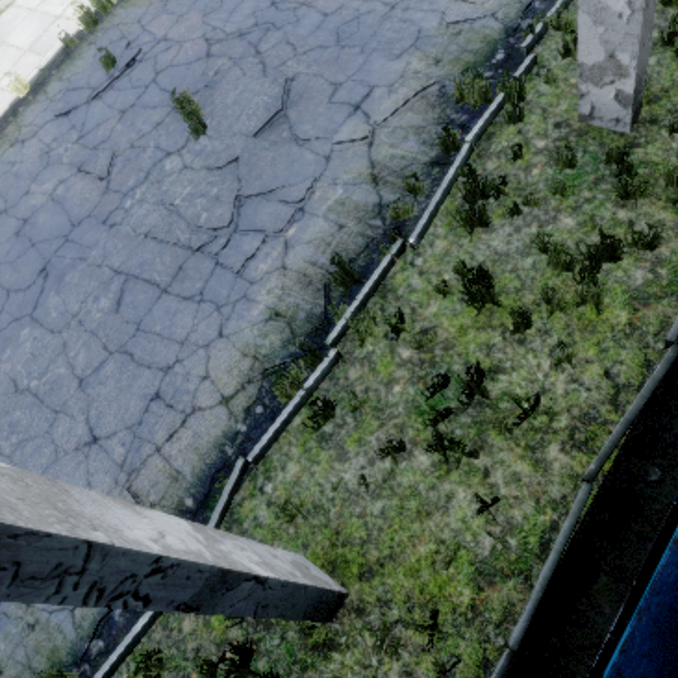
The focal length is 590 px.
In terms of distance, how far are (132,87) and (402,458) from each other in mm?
8227

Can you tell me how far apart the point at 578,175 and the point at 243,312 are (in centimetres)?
419

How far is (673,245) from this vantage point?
586 cm

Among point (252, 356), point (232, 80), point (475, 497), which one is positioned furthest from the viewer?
point (232, 80)

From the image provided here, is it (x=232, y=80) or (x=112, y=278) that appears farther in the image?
(x=232, y=80)

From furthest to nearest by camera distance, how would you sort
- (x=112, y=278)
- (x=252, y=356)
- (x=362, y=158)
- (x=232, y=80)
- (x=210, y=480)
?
1. (x=232, y=80)
2. (x=112, y=278)
3. (x=362, y=158)
4. (x=252, y=356)
5. (x=210, y=480)

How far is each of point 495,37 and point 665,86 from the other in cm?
233

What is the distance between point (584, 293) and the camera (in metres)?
5.95

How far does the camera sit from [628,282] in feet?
19.2

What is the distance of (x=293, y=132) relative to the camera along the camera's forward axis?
842cm

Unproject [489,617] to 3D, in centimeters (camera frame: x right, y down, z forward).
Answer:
(128, 236, 501)

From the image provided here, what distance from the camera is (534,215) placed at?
257 inches

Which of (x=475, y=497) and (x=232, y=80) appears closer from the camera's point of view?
(x=475, y=497)

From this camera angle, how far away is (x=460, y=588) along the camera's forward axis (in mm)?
5179

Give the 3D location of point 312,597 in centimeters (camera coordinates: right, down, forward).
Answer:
(-21, 208, 477)

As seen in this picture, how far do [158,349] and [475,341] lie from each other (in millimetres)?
3948

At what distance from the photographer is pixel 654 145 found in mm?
6409

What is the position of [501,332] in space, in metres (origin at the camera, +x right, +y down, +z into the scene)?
(1.67, -0.06, 6.07)

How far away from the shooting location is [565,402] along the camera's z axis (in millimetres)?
5554

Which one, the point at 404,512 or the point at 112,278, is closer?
the point at 404,512

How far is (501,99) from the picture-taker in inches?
284

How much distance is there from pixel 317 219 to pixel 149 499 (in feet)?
12.8

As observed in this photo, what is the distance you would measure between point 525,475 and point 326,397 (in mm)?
2181
